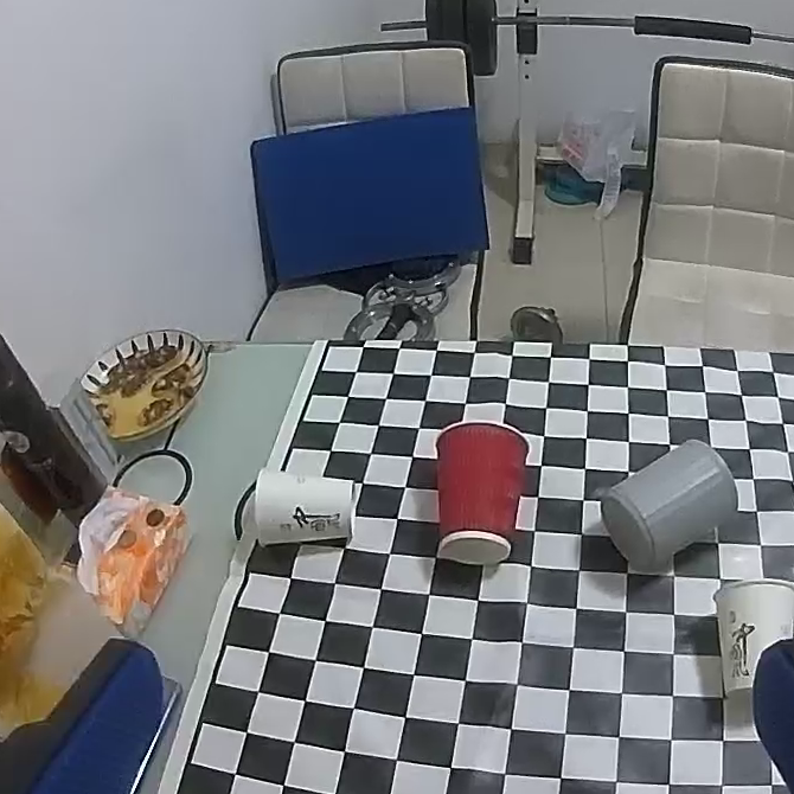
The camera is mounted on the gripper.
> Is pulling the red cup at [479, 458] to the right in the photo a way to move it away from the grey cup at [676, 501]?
No
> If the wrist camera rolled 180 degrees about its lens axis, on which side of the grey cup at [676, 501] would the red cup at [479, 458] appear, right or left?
Right
